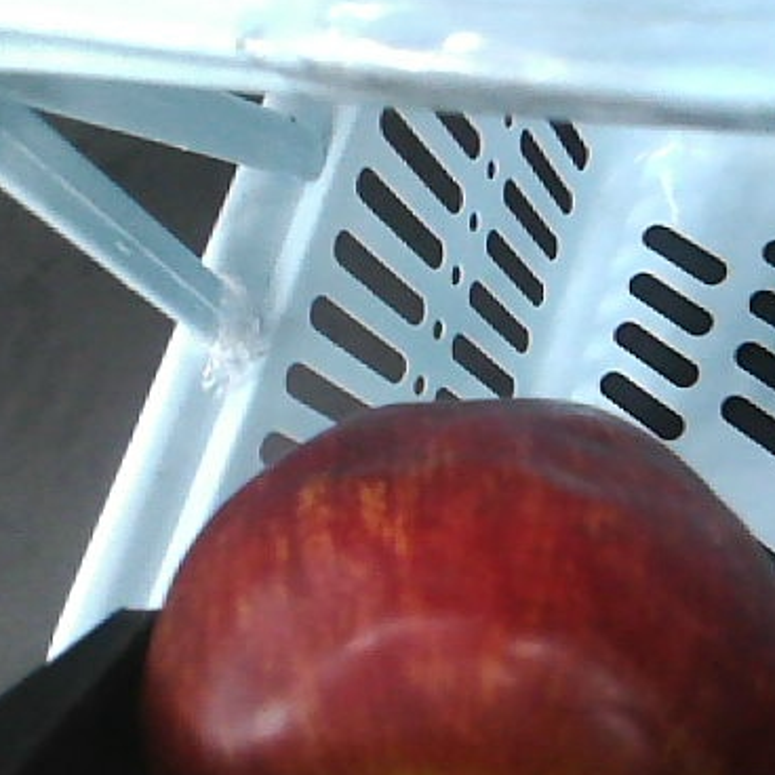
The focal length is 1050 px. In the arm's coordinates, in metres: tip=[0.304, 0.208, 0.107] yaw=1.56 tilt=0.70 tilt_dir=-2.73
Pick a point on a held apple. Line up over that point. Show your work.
Held apple: at (489, 681)
Going straight down, the gripper lands at: (499, 694)
Gap right in the image: about 0.006 m
Gap up in the image: about 0.001 m
Image right, in the arm's axes = (cos(yaw), sin(yaw)) = (cos(1.56), sin(1.56)) = (0.011, 1.000)
Image up, in the arm's axes = (-sin(yaw), cos(yaw)) = (-1.000, 0.011)
Move = gap right * image right + gap up * image up = 0.006 * (0.011, 1.000) + 0.001 * (-1.000, 0.011) = (-0.001, 0.006) m
Target = tip + move = (0.304, 0.208) + (-0.001, 0.006) = (0.303, 0.214) m
Distance to move = sqrt((-0.001)^2 + 0.006^2) = 0.006 m
Already lined up (within 0.02 m)? 0.006 < 0.02, so yes
